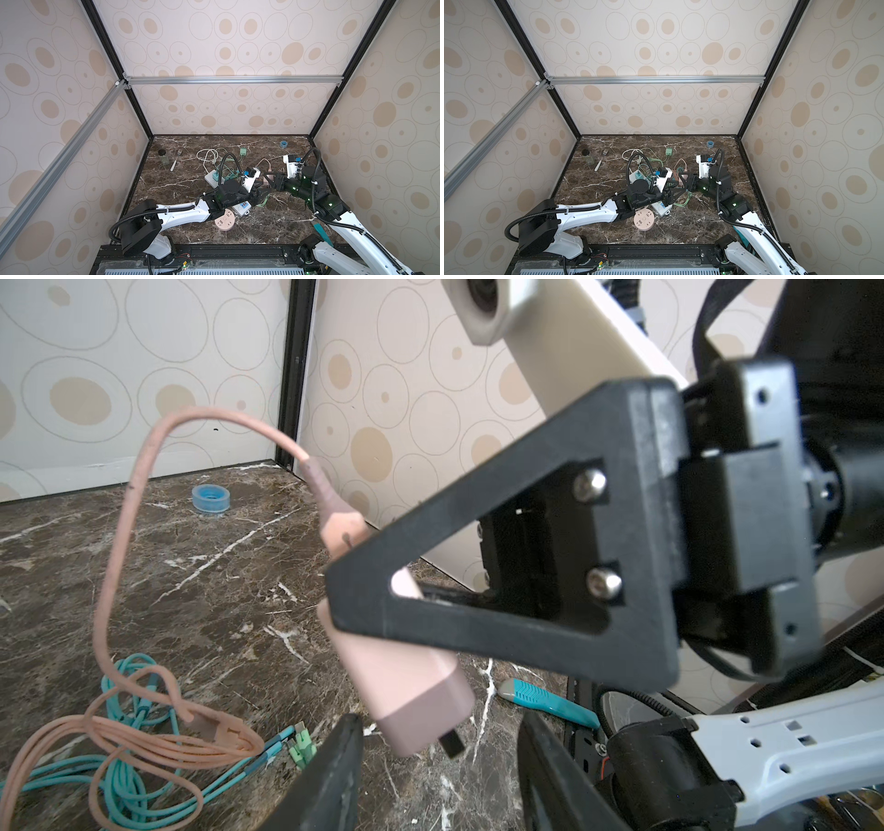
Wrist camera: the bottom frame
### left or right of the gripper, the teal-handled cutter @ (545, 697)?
Right

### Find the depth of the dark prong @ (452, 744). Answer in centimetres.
9.0 cm

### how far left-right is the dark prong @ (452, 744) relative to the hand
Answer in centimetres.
Right 0.5 cm

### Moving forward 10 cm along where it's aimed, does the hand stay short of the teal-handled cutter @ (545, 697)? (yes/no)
Yes

